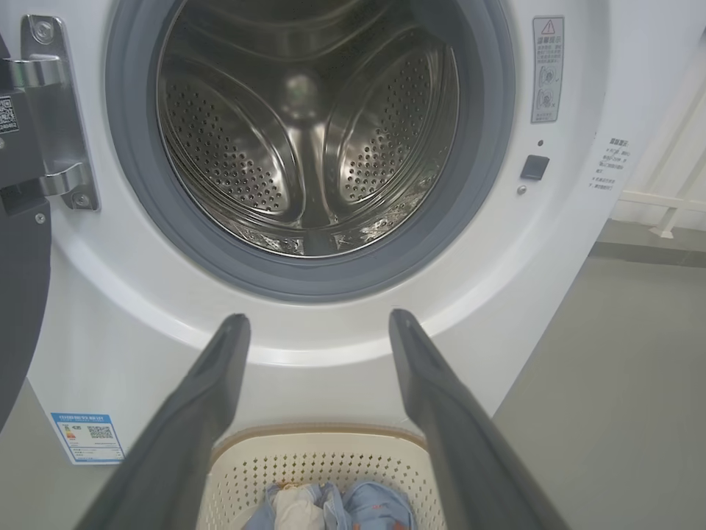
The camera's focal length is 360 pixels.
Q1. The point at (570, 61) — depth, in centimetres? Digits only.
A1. 31.2

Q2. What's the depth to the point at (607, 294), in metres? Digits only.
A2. 1.179

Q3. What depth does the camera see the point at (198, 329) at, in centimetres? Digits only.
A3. 37.6

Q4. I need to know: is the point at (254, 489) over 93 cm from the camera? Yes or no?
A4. no

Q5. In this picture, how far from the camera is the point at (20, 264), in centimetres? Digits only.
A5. 22.9

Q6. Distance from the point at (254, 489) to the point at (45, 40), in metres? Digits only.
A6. 0.500

